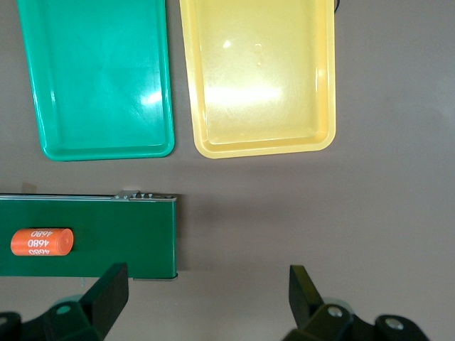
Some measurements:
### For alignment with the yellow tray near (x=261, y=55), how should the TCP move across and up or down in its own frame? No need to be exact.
7 cm right; 24 cm up

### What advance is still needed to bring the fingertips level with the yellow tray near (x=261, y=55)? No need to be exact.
38 cm

